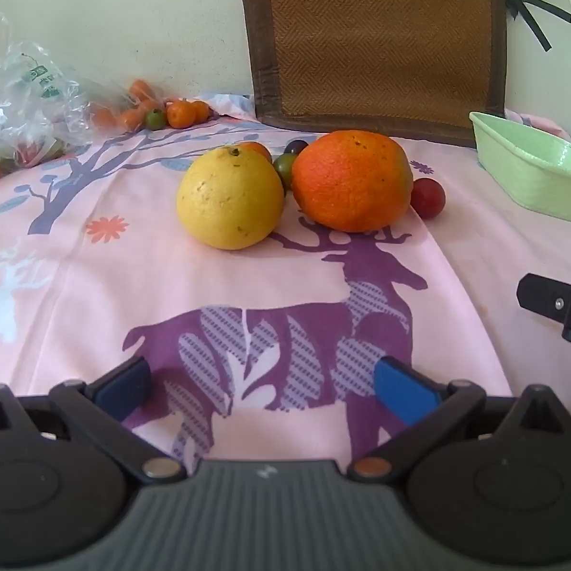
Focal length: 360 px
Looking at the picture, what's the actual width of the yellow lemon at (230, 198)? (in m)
0.063 m.
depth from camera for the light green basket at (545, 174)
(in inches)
9.0 in.
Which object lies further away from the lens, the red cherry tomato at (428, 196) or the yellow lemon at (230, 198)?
The red cherry tomato.
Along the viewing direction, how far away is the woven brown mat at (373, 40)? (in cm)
39.1 cm.
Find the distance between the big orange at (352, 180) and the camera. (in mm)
188 mm.
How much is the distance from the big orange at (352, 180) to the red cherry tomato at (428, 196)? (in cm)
8.2 cm.
